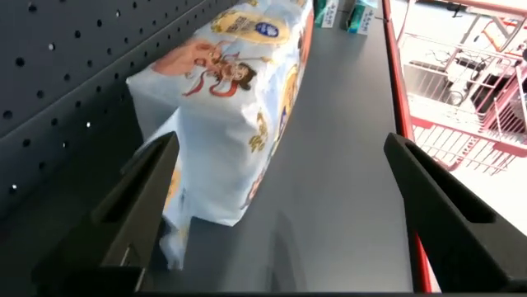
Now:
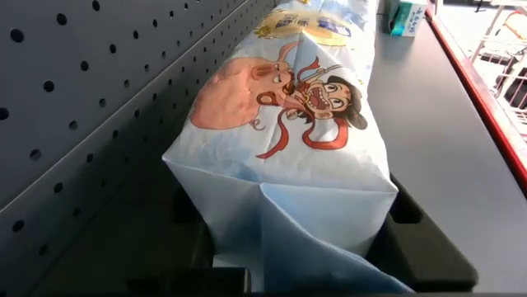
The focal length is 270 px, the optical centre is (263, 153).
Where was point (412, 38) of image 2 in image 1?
[365, 36]
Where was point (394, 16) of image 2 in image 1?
[351, 16]
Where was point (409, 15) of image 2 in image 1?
[363, 16]
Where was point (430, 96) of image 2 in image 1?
[363, 85]
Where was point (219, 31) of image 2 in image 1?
[193, 15]
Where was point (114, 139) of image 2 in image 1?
[98, 93]
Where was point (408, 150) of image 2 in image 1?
[331, 124]
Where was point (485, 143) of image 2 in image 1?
[390, 123]
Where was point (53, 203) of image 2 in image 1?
[50, 132]
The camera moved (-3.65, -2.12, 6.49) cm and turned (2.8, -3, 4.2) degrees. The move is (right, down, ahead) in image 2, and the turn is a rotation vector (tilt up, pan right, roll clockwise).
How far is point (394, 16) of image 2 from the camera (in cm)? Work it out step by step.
Match in image 1: (351, 16)
Lens distortion: small
With the camera's turn undone = (351, 16) rotated by (-2.8, 3, -4.2) degrees = (355, 24)
Disparity in x = 355 - 394 = -39 px
Pixels from centre = 355 - 263 = 92 px
Depth = (focal length × move right - pixels from centre × move ahead) / disparity = (270 × (-3.65) - 92 × 6.49) / (-39) = (-985.5 - 597.08) / (-39) = -1582.58 / (-39) = 40.6 cm
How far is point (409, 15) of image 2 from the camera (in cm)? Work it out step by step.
Match in image 1: (363, 16)
Lens distortion: small
With the camera's turn undone = (363, 16) rotated by (-2.8, 3, -4.2) degrees = (367, 22)
Disparity in x = 367 - 409 = -42 px
Pixels from centre = 367 - 263 = 104 px
Depth = (focal length × move right - pixels from centre × move ahead) / disparity = (270 × (-3.65) - 104 × 6.49) / (-42) = (-985.5 - 674.96) / (-42) = -1660.46 / (-42) = 39.5 cm
